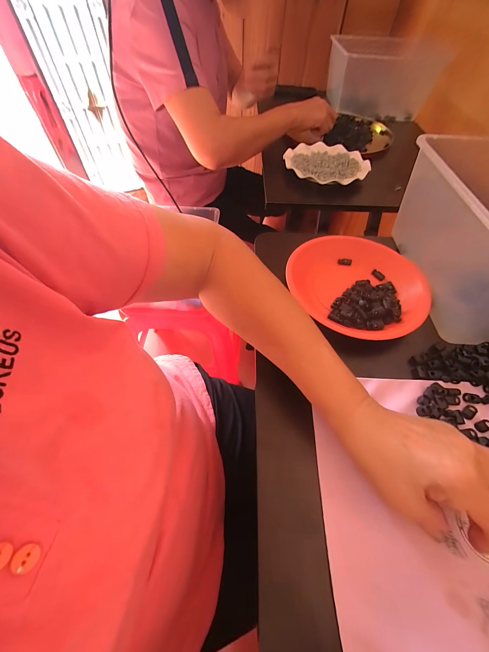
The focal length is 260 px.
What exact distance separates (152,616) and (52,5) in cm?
178.2

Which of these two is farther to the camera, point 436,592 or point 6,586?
point 436,592

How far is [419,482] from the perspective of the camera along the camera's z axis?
182mm

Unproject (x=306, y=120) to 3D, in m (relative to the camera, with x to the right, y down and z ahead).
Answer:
(0.147, -0.491, 0.611)

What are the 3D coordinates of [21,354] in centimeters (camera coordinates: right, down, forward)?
(-12.3, 1.6, 14.1)

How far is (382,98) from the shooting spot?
82.2 cm

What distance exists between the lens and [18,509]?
0.441 feet

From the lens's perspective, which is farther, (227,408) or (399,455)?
(227,408)

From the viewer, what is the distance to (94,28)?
108.1 cm

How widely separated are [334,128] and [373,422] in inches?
32.77

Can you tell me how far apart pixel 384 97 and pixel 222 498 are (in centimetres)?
117.3

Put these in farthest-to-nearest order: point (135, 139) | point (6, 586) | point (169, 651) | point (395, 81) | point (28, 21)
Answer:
1. point (28, 21)
2. point (395, 81)
3. point (135, 139)
4. point (169, 651)
5. point (6, 586)

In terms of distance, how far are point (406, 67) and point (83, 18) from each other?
126.9 centimetres

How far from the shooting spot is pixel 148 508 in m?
0.179

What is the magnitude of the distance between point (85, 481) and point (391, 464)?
21.3 centimetres

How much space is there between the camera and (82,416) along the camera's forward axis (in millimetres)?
161

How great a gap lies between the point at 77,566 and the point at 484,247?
1.875ft

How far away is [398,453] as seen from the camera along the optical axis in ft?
0.637

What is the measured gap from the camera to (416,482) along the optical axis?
183mm

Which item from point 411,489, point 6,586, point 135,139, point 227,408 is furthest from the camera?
point 135,139

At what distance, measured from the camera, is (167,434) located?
0.205 metres

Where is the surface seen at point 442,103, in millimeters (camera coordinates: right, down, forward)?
(559, -628, 722)

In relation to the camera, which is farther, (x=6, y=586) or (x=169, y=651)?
(x=169, y=651)
